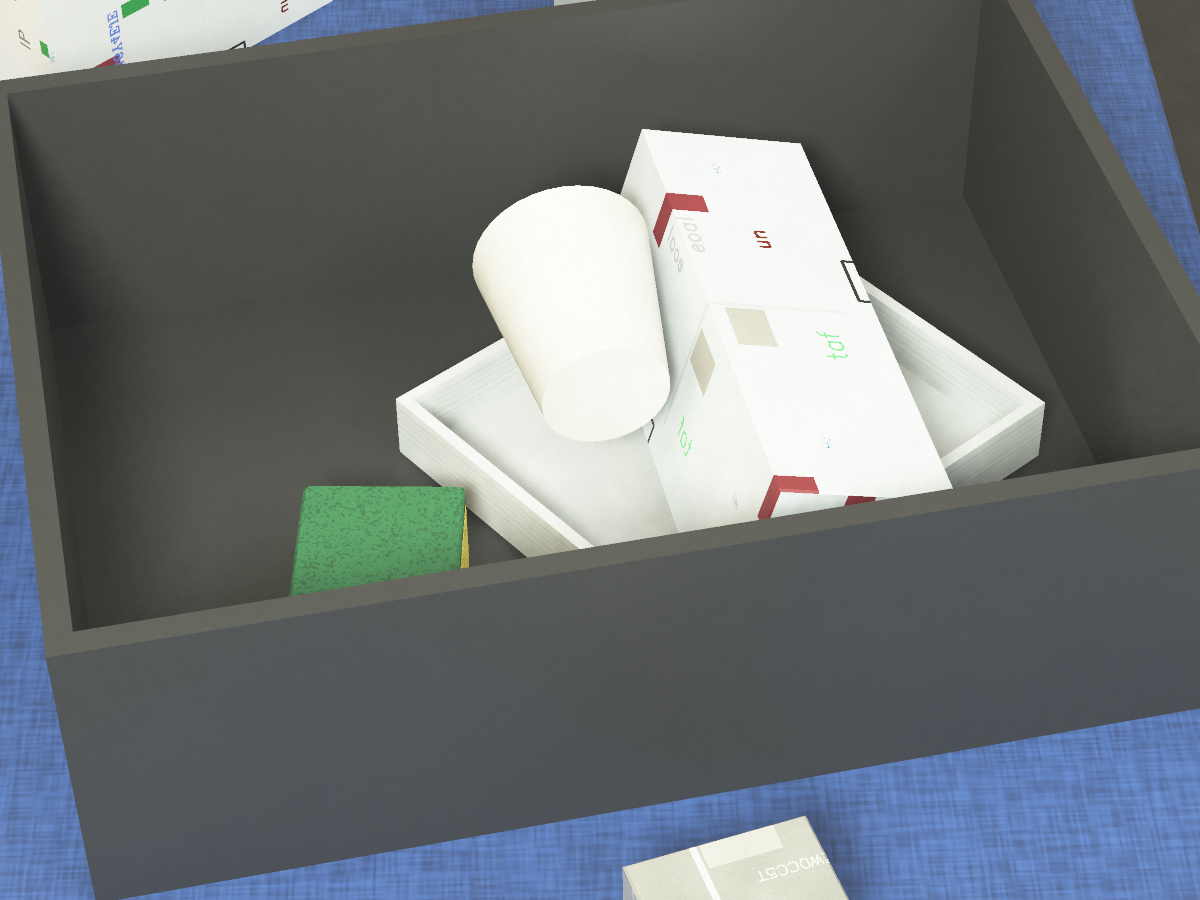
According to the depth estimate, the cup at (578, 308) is 1047 mm from the camera.
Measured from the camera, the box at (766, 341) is 1042 mm away.
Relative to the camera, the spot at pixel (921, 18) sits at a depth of 1168 mm.
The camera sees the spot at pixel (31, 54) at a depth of 1244 mm.
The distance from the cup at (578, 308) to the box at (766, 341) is 68 mm.
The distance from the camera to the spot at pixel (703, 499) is 1044 mm.
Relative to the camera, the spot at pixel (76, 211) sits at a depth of 1142 mm.
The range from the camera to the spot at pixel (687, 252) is 1072 mm.
